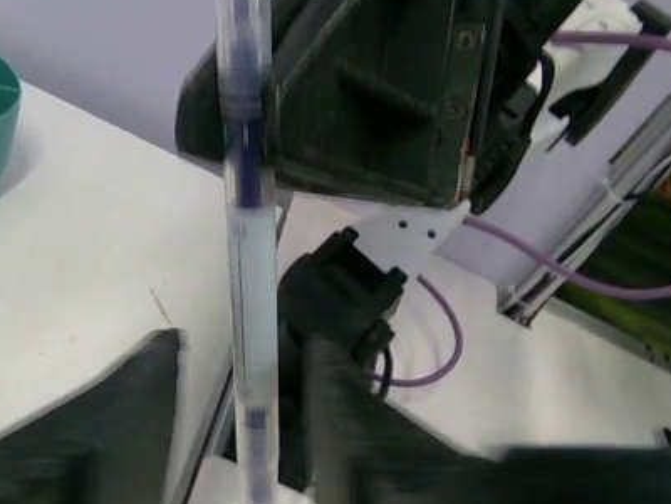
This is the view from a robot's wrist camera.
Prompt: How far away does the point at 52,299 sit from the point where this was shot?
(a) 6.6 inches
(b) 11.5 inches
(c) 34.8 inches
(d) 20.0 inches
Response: d

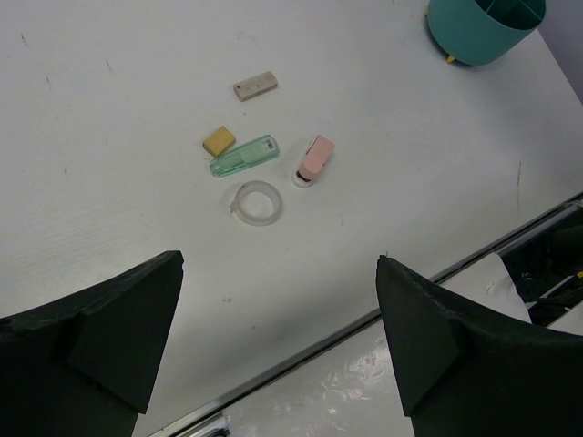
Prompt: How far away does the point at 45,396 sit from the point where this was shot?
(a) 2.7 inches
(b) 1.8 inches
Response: a

